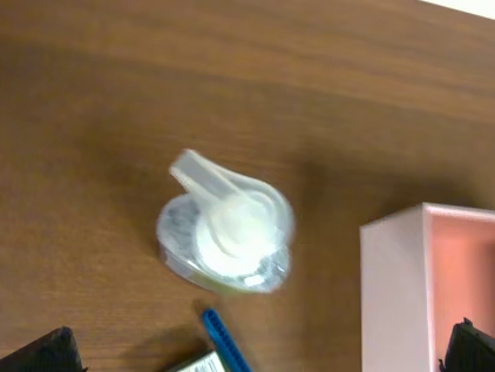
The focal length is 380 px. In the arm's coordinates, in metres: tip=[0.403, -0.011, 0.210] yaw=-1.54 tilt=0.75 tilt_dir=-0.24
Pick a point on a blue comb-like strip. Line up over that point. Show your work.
Blue comb-like strip: pixel (219, 335)
Going straight down, the gripper lands at: (196, 323)
Offset right in the image ≈ 0.018 m
Offset up in the image ≈ -0.009 m
Image right, in the arm's axes = (cos(yaw), sin(yaw)) = (cos(-1.54), sin(-1.54)) = (0.031, -1.000)
Image up, in the arm's axes = (-sin(yaw), cos(yaw)) = (1.000, 0.031)
Move = offset right · image right + offset up · image up = 0.018 · (0.031, -1.000) + (-0.009) · (1.000, 0.031) = (-0.008, -0.018) m
Goal = tip + move = (0.403, -0.011) + (-0.008, -0.018) = (0.395, -0.029) m
Distance to move = √((-0.008)² + (-0.018)²) = 0.01970 m
Lined up already (within 0.02 m)? 0.01970 < 0.02, so yes
